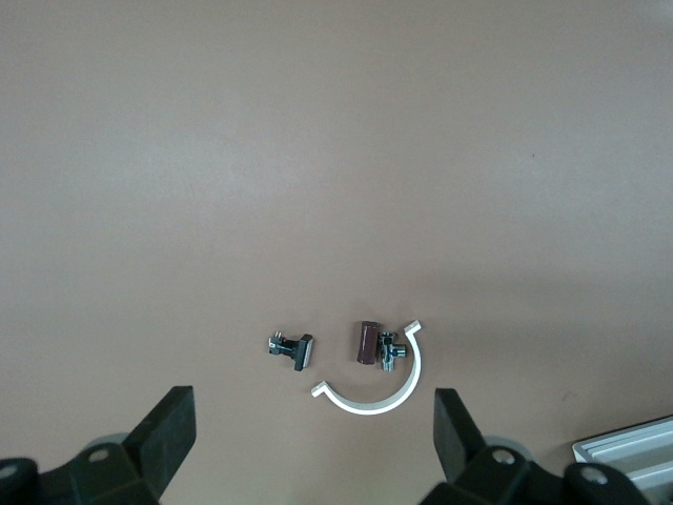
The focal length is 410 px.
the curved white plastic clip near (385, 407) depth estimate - 63.0cm.
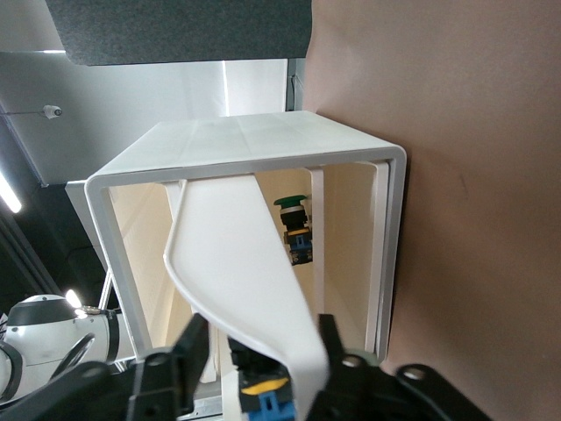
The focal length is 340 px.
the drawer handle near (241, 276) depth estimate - 16.7cm.
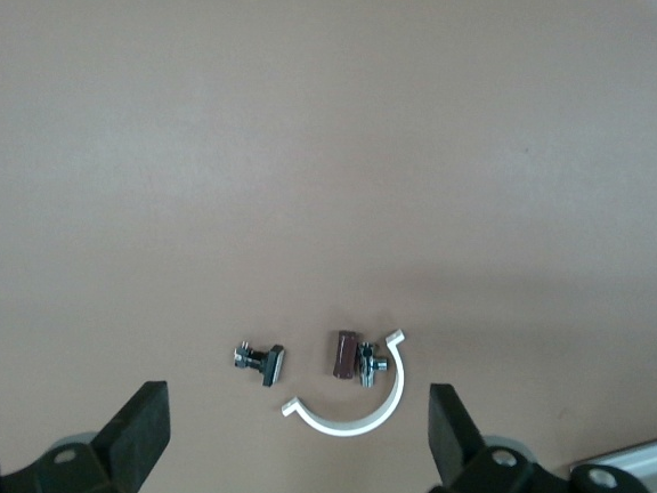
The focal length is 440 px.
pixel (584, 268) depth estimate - 62.5cm.
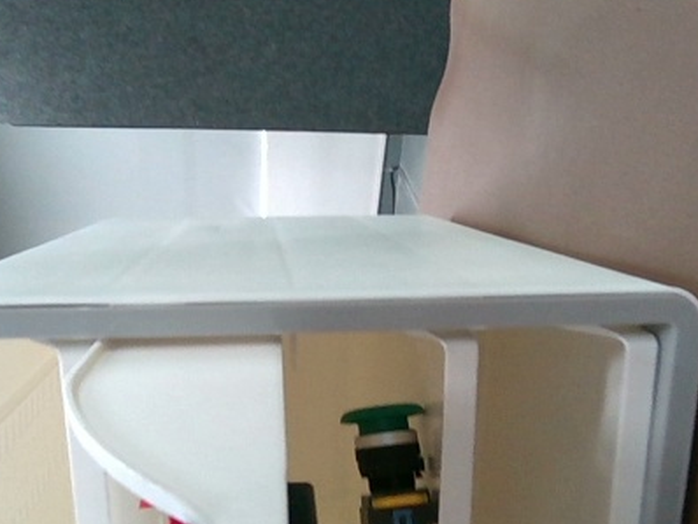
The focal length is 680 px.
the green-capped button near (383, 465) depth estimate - 29.9cm.
